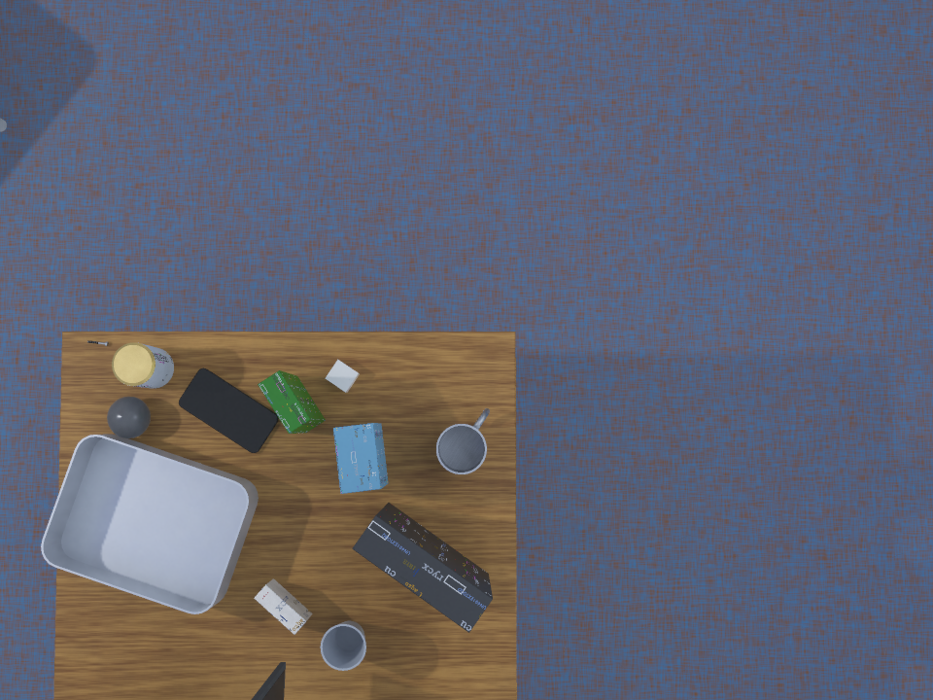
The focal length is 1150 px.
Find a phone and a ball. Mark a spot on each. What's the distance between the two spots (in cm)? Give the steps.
Phone: pixel (228, 410), depth ~ 184.9 cm
Ball: pixel (128, 417), depth ~ 179.1 cm
Offset in the image plane ~ 14.4 cm
Depth offset = 184.9 - 179.1 = 5.8 cm
Straight-line distance = sqrt(offset in the image plane**2 + depth offset**2) = sqrt(14.4**2 + 5.8**2) = 15.5 cm
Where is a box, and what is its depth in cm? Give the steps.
Position in the image: (426, 566)
Edge pixels: (369, 525), (486, 608)
Span in the image = sqrt((486 - 369)**2 + (608 - 525)**2) = 143 px
Actual span ~ 19.4 cm
Distance = focal length * actual span / span in the image = 1150 * 19.4 / 143 = 156.0 cm
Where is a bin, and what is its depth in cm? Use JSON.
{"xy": [150, 522], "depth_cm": 184.2}
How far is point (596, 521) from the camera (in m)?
2.530
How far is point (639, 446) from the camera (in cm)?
254.2
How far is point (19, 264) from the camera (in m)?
2.565
